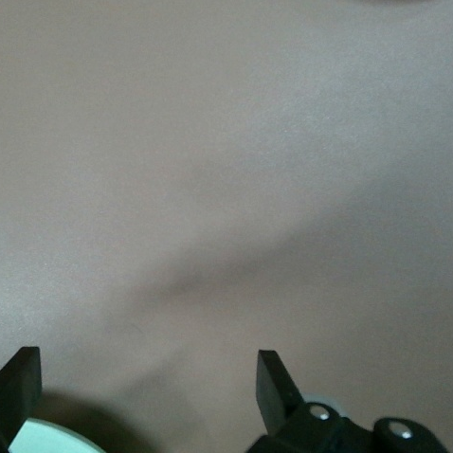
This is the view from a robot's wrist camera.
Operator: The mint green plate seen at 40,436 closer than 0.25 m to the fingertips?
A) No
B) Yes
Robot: B
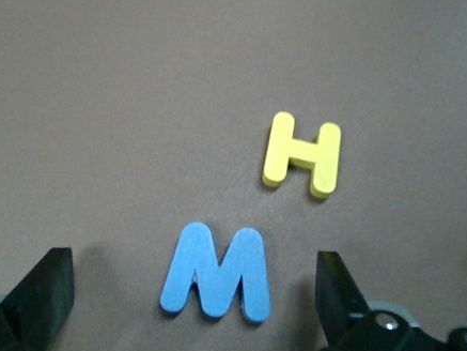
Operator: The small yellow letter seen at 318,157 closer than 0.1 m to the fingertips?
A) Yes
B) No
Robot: A
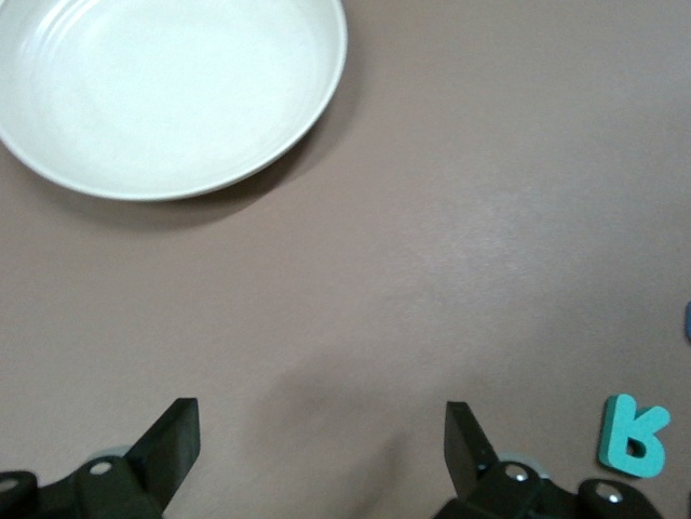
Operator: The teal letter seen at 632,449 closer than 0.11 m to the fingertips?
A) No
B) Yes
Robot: A
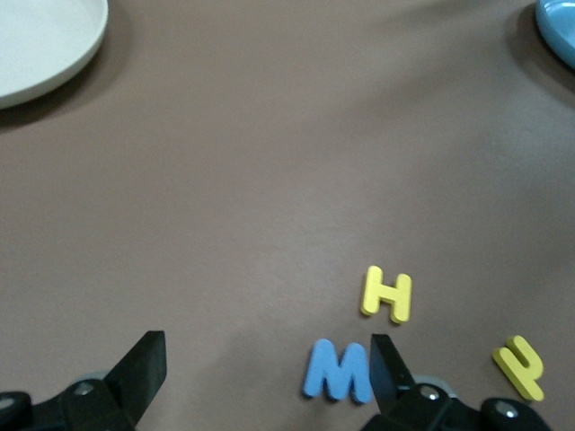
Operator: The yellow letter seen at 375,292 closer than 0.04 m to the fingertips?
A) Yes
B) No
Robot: B
